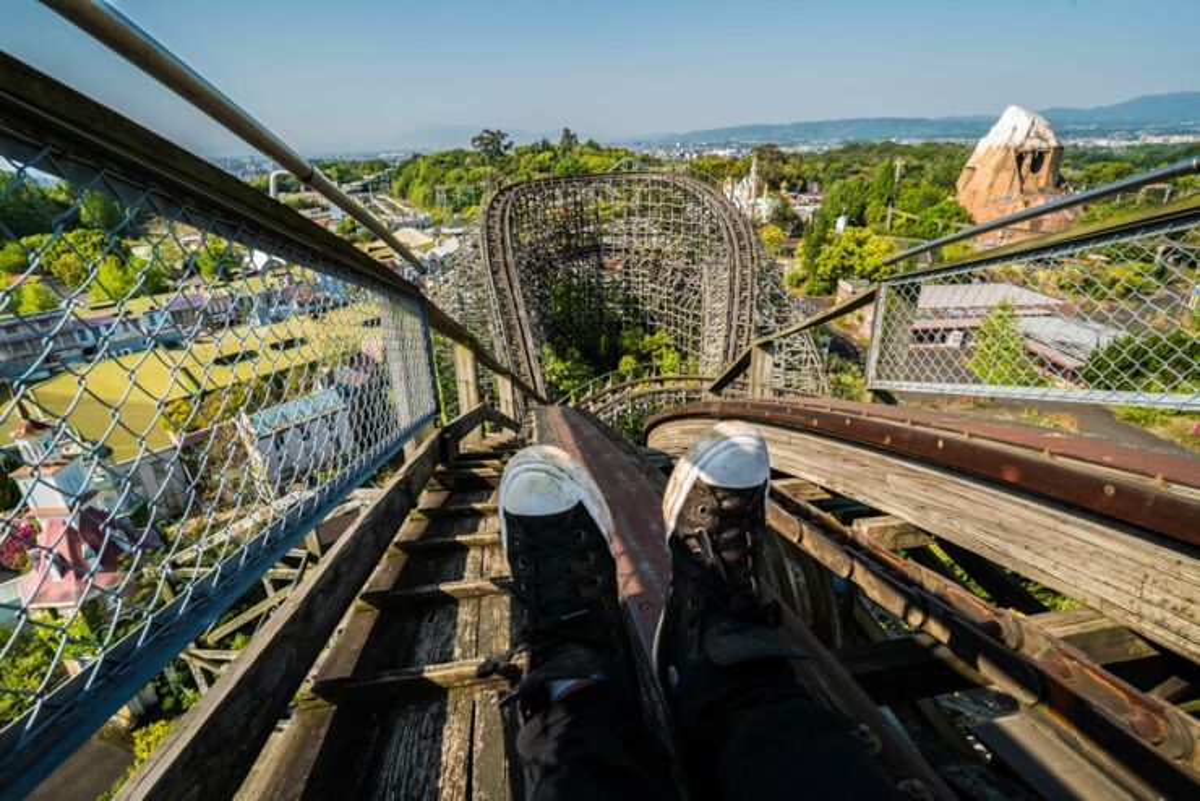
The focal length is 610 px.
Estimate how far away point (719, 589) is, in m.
0.608
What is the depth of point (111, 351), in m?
0.462
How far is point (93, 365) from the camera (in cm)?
45.3
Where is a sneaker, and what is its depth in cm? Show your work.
Location: (558, 576)
Edge pixels: (545, 446), (565, 686)
Size in the image = sqrt((565 - 545)^2 + (686 - 446)^2) = 241 px
Physical size ≈ 25.5 cm
Distance from the camera = focal length * physical size / size in the image = 610 * 25.5 / 241 = 64.5 cm
